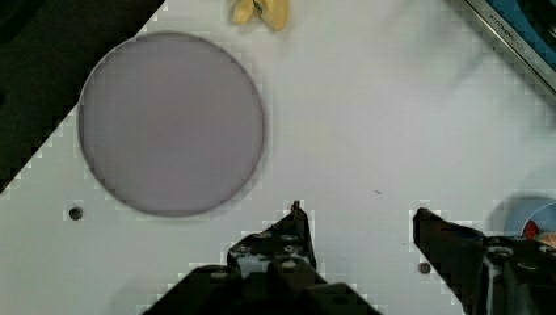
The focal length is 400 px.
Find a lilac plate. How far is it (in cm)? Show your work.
Pixel: (169, 124)
Opposite edges: (171, 32), (171, 215)
Apparent size = 215 - 32 = 183 px
Real size ~ 23.4 cm
Distance = focal length * real size / apparent size = 400 * 23.4 / 183 = 51.1 cm
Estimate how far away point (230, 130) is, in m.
0.519
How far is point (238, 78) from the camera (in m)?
0.520
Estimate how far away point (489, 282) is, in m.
0.119
